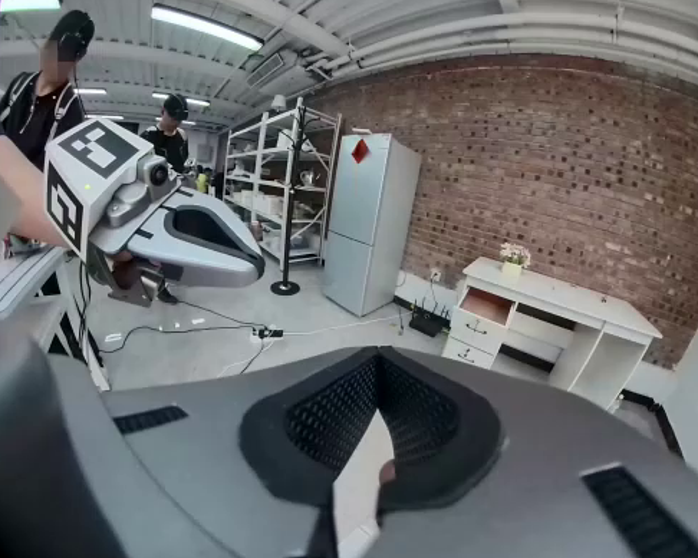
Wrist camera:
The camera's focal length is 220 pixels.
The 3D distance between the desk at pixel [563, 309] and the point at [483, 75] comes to 1.96 m.
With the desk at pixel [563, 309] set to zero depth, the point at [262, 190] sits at 2.59 m.
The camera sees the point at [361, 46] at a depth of 1.72 m.
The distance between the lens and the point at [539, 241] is 1.25 m.
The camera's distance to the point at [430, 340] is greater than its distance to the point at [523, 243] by 0.42 m.
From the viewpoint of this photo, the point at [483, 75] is 1.14 m away.
